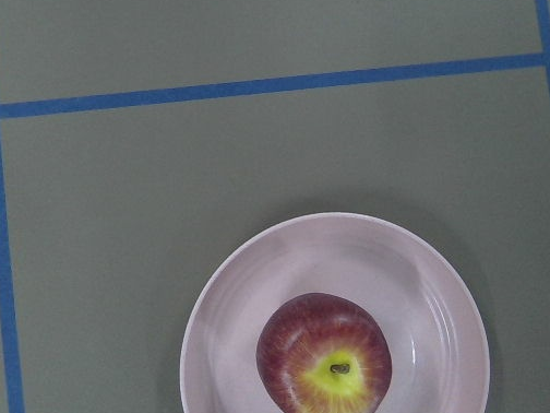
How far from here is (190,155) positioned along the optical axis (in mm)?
346

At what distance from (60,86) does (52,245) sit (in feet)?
0.353

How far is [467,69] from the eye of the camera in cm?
37.0

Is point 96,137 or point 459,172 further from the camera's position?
point 459,172

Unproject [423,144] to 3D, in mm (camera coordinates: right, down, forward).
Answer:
(106, -44, 364)

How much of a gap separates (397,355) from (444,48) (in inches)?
8.64

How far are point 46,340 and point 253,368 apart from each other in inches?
5.45

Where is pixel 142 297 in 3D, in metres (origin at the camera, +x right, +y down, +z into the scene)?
(-0.089, 0.061, 0.339)

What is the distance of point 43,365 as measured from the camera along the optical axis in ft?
1.081

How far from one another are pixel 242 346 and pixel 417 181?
16.7 centimetres

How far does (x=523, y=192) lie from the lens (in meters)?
0.371

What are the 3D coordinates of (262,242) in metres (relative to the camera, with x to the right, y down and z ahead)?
(-0.008, 0.023, 0.327)

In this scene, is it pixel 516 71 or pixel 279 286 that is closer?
pixel 279 286

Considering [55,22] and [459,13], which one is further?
[459,13]

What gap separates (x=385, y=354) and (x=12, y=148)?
0.890 feet

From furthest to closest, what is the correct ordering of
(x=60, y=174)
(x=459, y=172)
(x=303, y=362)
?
(x=459, y=172) > (x=60, y=174) > (x=303, y=362)

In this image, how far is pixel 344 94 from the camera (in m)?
0.359

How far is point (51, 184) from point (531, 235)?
337 mm

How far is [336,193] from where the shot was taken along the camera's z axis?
0.356 m

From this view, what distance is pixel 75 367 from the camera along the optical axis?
1.089 feet

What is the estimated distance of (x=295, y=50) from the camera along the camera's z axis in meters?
0.357

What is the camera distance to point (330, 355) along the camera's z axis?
0.280 m

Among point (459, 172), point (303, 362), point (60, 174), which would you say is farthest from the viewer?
point (459, 172)
